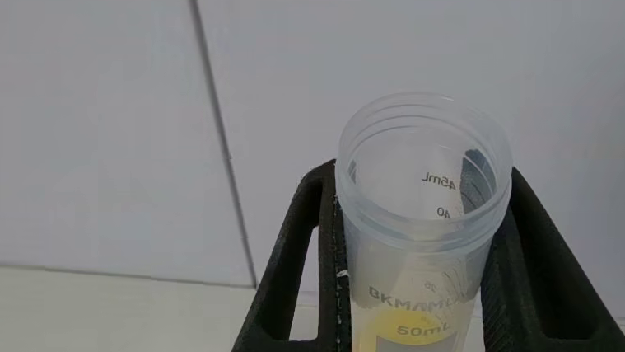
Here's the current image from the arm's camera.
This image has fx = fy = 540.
1. Which is the closer of the two, pixel (123,274) or pixel (247,223)?
pixel (247,223)
2. Please compare pixel (250,250) and pixel (578,75) and say which is nearer to the camera.
pixel (578,75)
3. Pixel (159,94) vs pixel (460,47), which is nearer the lens?
pixel (460,47)
